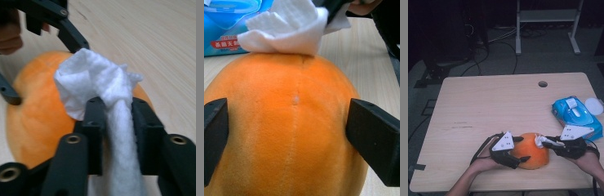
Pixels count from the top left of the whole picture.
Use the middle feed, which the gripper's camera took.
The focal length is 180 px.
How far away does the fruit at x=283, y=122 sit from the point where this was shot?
Approx. 8.4 cm.
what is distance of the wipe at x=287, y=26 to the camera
Approx. 10.2 cm.
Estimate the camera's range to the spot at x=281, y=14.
Approx. 10.1 cm.
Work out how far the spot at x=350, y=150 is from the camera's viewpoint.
Approx. 9.5 cm.
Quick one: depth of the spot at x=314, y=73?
Approx. 10.0 cm.
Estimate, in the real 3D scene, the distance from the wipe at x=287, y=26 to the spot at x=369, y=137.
Approx. 7.2 cm.
